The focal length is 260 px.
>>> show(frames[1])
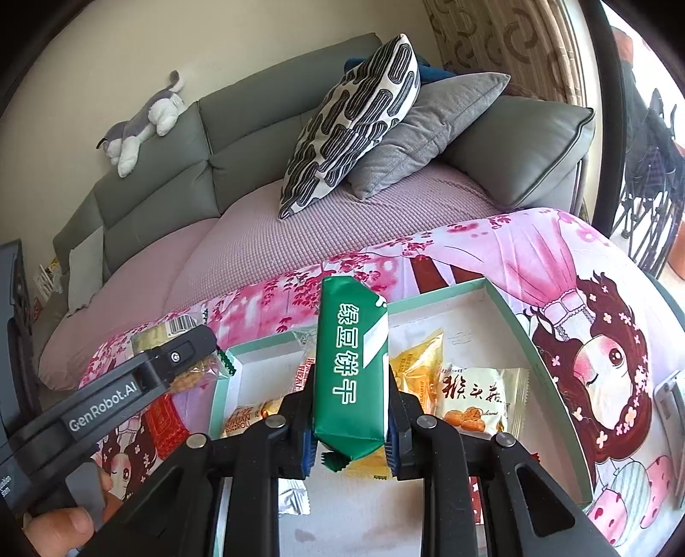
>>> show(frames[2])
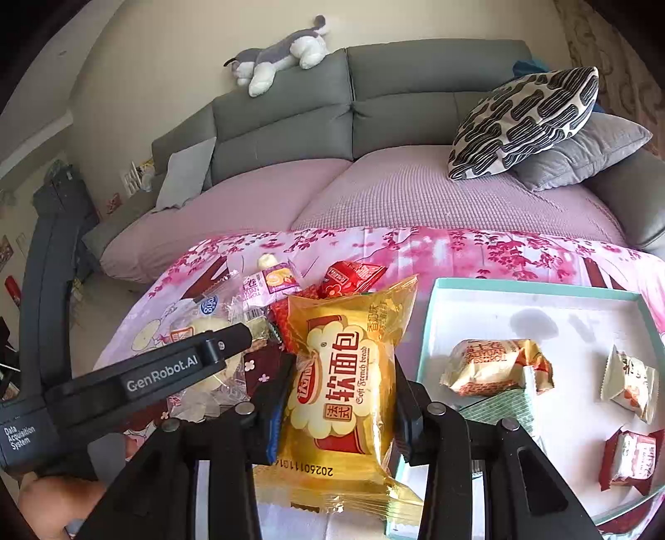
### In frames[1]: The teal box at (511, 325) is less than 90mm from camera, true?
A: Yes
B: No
B

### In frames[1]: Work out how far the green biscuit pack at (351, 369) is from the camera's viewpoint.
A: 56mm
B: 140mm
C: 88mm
C

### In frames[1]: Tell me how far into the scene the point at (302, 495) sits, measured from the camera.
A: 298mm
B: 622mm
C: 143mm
C

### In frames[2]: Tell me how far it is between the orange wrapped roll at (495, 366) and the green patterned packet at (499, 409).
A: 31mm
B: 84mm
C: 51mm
A

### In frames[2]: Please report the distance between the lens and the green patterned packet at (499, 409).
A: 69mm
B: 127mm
B

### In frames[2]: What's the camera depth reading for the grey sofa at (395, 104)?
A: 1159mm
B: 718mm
B

